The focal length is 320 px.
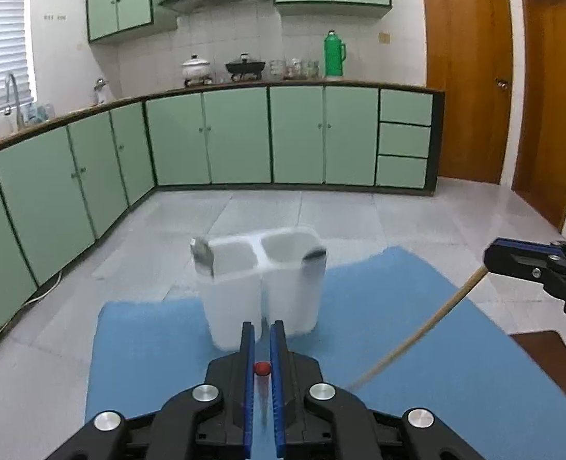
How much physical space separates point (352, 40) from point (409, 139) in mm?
964

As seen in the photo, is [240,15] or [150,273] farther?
[240,15]

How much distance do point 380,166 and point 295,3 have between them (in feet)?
4.21

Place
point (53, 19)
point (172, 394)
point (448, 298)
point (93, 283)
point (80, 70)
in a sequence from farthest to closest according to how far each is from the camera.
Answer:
1. point (80, 70)
2. point (53, 19)
3. point (93, 283)
4. point (448, 298)
5. point (172, 394)

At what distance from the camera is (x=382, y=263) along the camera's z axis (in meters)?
0.55

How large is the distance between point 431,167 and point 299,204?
0.99 meters

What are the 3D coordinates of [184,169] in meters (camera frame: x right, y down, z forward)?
(-0.743, -0.464, 2.306)

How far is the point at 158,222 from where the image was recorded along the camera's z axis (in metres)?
1.90

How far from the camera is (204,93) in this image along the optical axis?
2.01 meters

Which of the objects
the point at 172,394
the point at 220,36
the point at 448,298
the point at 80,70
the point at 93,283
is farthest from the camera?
the point at 220,36

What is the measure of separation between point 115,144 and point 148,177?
487mm

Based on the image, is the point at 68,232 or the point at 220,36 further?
the point at 220,36

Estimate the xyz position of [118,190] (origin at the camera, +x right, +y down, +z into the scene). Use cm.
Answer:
(-105.0, -26.9, 183.8)

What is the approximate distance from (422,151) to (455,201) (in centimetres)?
45.8

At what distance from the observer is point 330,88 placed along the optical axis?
6.223 ft

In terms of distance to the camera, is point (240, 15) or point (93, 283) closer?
point (93, 283)

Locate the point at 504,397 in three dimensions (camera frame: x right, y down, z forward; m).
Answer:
(0.278, 0.198, 0.278)

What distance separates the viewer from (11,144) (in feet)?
3.15

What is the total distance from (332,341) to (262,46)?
250.2cm

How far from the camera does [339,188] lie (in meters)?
2.23

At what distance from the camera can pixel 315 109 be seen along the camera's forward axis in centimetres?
197.9

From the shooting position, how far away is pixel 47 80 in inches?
62.73

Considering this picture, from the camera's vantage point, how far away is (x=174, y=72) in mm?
2423
